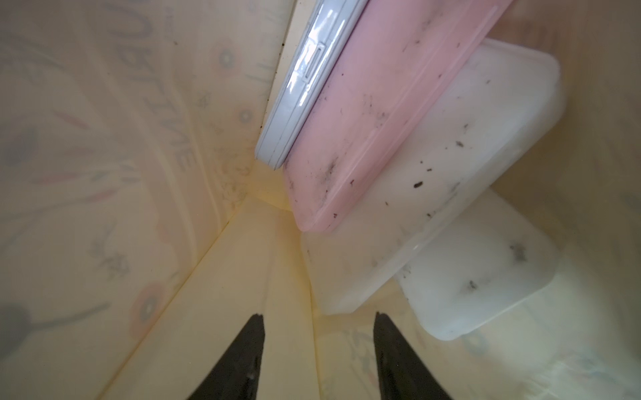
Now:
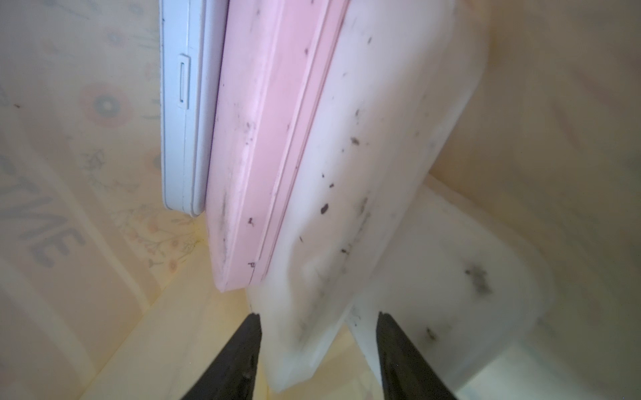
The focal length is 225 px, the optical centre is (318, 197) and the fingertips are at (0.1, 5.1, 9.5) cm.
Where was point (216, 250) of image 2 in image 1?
[309, 198]
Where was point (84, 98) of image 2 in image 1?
[215, 48]
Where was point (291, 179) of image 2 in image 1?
[389, 159]
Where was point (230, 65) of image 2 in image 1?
[358, 63]
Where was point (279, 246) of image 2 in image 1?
[359, 206]
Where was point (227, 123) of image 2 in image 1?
[346, 105]
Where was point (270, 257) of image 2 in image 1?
[347, 213]
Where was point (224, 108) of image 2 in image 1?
[340, 92]
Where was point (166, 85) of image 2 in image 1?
[299, 61]
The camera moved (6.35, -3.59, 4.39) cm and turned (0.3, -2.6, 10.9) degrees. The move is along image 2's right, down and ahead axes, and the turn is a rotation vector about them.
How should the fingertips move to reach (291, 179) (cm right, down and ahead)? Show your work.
In image 1: (389, 159)
Lens distortion: small
Corrected for the turn = (389, 159) rotated by (-0.3, 2.6, -10.9) degrees = (392, 146)
Shift in x = 392 - 291 = 101 px
Pixels from centre = 392 - 318 = 74 px
Depth = (focal length * move right - pixels from centre * move ahead) / shift = (225 * 6.35 - 74 * 4.39) / 101 = (1428.75 - 324.86) / 101 = 1103.89 / 101 = 10.9 cm
Right of the camera = (x - centre x) * depth / focal length = (291 - 318) * 10.9 / 225 = -1.3 cm
Down from the camera = (y - centre y) * depth / focal length = (179 - 197) * 10.9 / 225 = -0.9 cm
Offset = (right, down, depth) - fingertips = (-1.3, -0.9, 10.9) - (0.1, 5.1, 9.5) = (-1.4, -6.0, 1.4) cm
Would the fingertips close on that exact spot? no
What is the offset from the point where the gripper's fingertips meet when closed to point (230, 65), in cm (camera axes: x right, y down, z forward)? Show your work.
In image 1: (358, 63)
Lens distortion: small
Corrected for the turn = (358, 63) rotated by (-0.3, 2.6, -10.9) degrees = (342, 58)
Shift in x = 342 - 230 = 112 px
Pixels from centre = 342 - 318 = 24 px
Depth = (focal length * move right - pixels from centre * move ahead) / shift = (225 * 6.35 - 24 * 4.39) / 112 = (1428.75 - 105.36) / 112 = 1323.39 / 112 = 11.8 cm
Right of the camera ~ -4.6 cm
Down from the camera ~ -6.5 cm
Offset = (right, down, depth) - fingertips = (-4.6, -6.5, 11.8) - (0.1, 5.1, 9.5) = (-4.7, -11.6, 2.3) cm
Would the fingertips close on that exact spot? no
